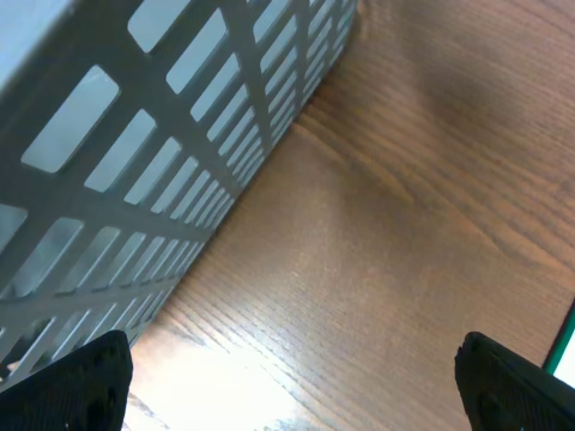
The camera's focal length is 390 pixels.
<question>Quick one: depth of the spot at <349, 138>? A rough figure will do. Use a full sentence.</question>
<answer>Measured from the camera, the spot at <349, 138> is 13 inches away.</answer>
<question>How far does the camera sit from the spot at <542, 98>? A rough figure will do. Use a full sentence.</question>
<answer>From the viewpoint of this photo, the spot at <542, 98> is 12 inches away.</answer>
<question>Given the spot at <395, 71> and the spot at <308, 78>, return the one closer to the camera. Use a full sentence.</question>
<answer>Comparing the spot at <395, 71> with the spot at <308, 78>, the nearer to the camera is the spot at <308, 78>.</answer>
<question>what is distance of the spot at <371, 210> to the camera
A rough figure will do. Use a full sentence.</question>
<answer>The camera sees the spot at <371, 210> at a depth of 12 inches.</answer>
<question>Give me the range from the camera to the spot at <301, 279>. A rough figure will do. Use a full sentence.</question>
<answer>From where the picture was taken, the spot at <301, 279> is about 12 inches away.</answer>
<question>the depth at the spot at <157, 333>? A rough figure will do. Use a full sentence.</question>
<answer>In this image, the depth of the spot at <157, 333> is roughly 12 inches.</answer>
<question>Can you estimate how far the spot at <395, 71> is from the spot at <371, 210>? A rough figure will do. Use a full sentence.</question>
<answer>The spot at <371, 210> and the spot at <395, 71> are 5 inches apart.</answer>
